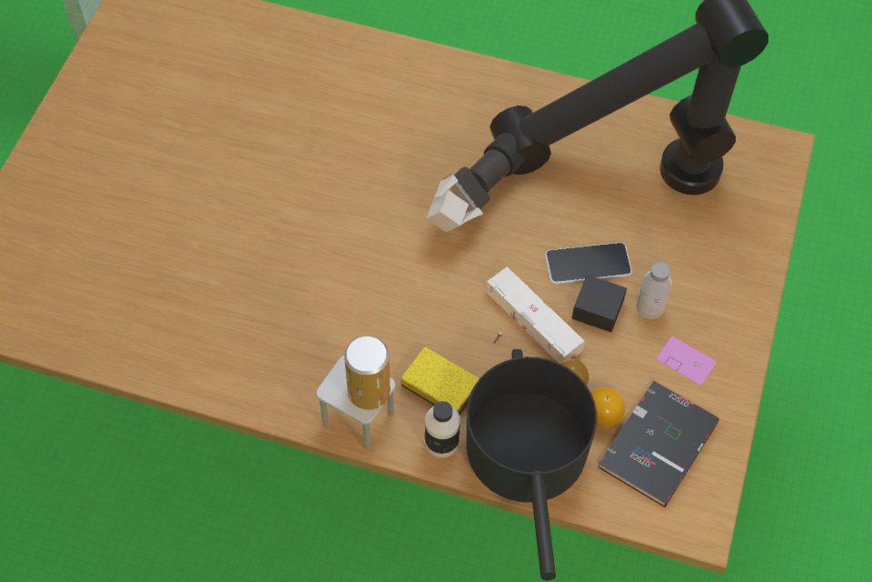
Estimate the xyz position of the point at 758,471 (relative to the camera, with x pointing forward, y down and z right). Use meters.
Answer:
(2.987, 0.402, 0.720)

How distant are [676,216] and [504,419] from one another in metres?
0.513

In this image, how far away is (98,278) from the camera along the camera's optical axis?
90.68 inches

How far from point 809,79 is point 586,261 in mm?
1550

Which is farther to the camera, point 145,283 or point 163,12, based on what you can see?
point 163,12

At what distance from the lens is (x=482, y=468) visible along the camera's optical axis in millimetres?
2065

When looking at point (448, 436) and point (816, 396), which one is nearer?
point (448, 436)

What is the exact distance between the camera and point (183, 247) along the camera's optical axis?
2.338 meters

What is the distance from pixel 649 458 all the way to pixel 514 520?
84.9 cm

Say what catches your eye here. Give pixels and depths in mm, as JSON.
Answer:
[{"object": "bottle", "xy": [654, 291], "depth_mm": 2202}, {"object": "can", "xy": [367, 372], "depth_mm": 1955}]

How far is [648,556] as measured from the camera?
113.37 inches

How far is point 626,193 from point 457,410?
54.5cm

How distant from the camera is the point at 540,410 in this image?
217.6cm

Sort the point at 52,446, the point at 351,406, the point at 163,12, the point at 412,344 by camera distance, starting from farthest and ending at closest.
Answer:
the point at 52,446, the point at 163,12, the point at 412,344, the point at 351,406

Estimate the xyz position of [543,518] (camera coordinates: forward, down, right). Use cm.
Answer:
(194.5, 33.0, 15.6)

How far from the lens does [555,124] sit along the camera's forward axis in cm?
232.0

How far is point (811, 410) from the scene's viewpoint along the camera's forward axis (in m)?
3.067

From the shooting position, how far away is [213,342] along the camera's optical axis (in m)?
2.240
